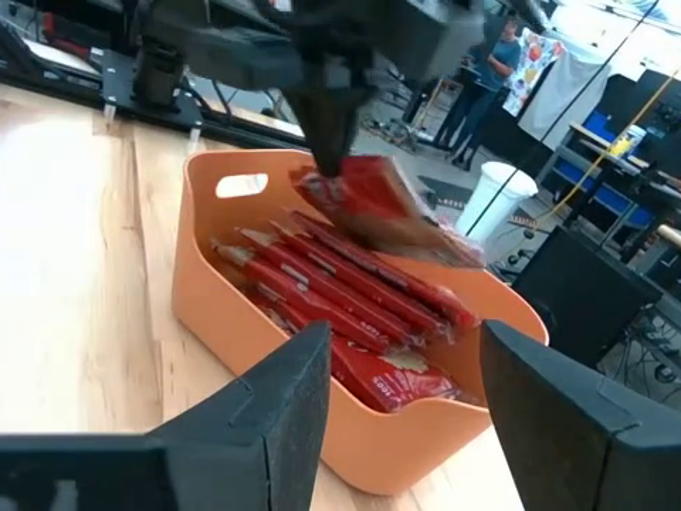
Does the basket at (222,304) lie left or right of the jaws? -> Left
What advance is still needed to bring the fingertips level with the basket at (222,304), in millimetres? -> Approximately 179 millimetres
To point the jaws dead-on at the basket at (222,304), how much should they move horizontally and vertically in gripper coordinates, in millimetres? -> 107 millimetres to the left, 80 millimetres down
